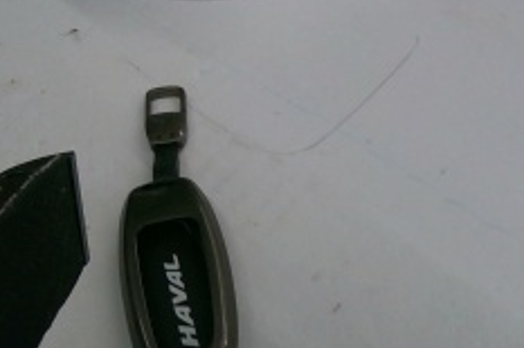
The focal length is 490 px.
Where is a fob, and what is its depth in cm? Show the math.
Pixel: (174, 266)
Edges: (122, 252), (222, 236)
Apparent span = √((222 - 122)² + (252 - 236)²) = 101 px
Real span ≈ 3.8 cm
Depth = focal length · real span / apparent span = 490 · 3.8 / 101 = 18.4 cm
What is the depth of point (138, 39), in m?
0.29
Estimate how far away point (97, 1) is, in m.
0.32
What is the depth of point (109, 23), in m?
0.30
